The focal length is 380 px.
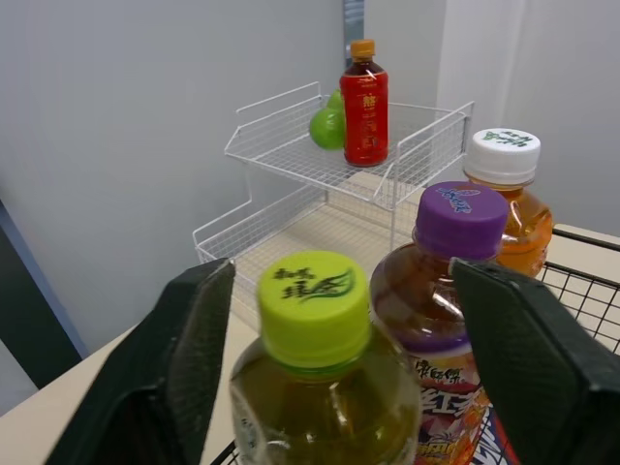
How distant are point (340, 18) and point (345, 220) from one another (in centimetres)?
49.2

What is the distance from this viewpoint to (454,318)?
0.135 m

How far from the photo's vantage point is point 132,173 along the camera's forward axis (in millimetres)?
611

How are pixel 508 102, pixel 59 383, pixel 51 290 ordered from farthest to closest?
pixel 508 102
pixel 51 290
pixel 59 383

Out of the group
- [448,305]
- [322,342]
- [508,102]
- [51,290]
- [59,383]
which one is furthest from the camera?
[508,102]

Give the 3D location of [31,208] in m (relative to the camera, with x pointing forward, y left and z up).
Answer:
(0.519, 0.389, 0.032)

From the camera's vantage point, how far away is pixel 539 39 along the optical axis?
1.002 metres

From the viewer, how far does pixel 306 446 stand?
0.099 m

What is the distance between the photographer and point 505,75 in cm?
105.3

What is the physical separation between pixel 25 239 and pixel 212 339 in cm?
58.3

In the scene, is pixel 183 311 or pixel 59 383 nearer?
pixel 183 311

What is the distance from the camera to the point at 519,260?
17.8cm

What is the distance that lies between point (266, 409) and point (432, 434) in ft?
0.304

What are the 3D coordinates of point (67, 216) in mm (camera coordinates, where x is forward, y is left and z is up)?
(557, 363, 23)

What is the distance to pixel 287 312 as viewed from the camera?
0.286ft

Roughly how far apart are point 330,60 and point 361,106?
479mm

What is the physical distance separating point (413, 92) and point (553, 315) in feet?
2.878

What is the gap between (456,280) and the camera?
0.340ft

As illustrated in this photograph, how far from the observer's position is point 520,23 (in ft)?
3.313

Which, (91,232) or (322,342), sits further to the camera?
(91,232)

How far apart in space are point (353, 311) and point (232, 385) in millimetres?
52

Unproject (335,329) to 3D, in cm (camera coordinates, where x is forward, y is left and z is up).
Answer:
(8.9, -0.6, -2.3)

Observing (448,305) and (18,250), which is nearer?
(448,305)
